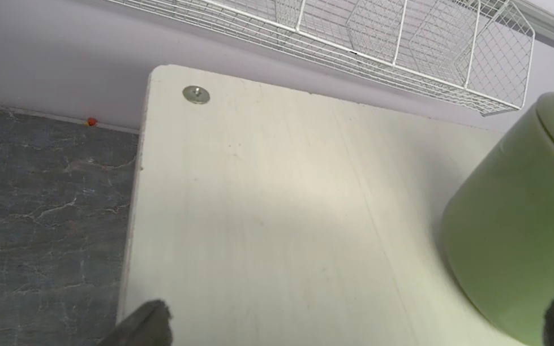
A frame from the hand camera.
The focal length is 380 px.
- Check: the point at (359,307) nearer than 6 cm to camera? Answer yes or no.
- No
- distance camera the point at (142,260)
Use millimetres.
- Maybe 134 mm.
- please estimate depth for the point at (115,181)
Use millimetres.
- 563 mm or so.
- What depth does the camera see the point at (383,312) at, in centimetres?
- I'd say 14.8 cm.
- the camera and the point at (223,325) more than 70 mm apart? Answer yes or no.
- Yes
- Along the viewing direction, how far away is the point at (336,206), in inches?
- Approximately 6.8 in.
